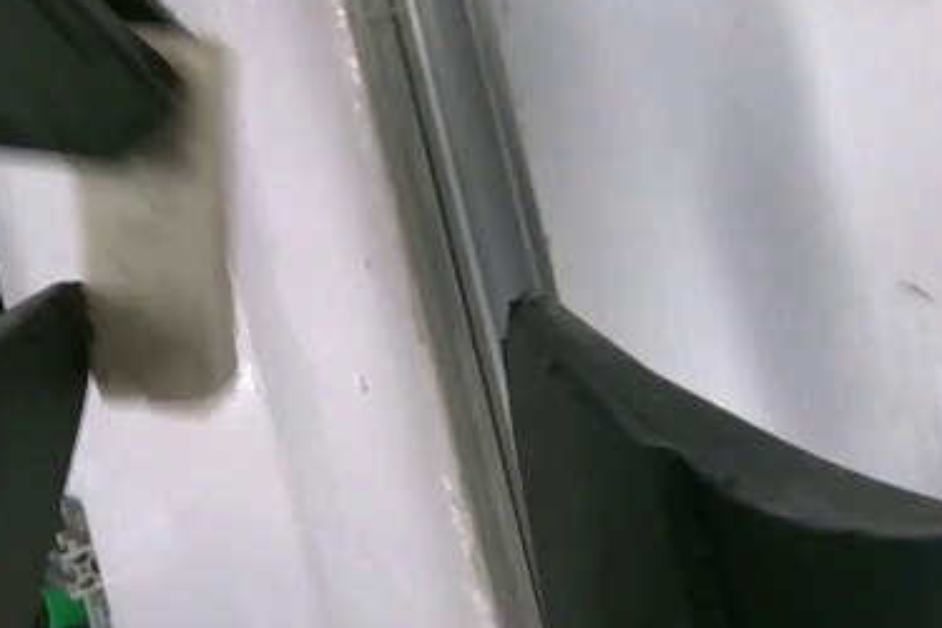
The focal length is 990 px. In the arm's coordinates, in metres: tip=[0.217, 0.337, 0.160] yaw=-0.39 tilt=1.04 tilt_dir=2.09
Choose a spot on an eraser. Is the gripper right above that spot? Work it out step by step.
Eraser: at (162, 239)
Where the gripper would land: (295, 307)
Offset right in the image ≈ -0.003 m
Offset up in the image ≈ 0.015 m
Image right, in the arm's axes = (cos(yaw), sin(yaw)) = (cos(-0.39), sin(-0.39)) = (0.925, -0.380)
Image up, in the arm's axes = (-sin(yaw), cos(yaw)) = (0.380, 0.925)
Move = offset right × image right + offset up × image up = -0.003 × (0.925, -0.380) + 0.015 × (0.380, 0.925) = (0.003, 0.015) m
Target = tip + move = (0.217, 0.337) + (0.003, 0.015) = (0.220, 0.352) m
Length of the move = √(0.003² + 0.015²) = 0.015 m
Lined up (within 0.02 m)? 0.015 < 0.02, so yes
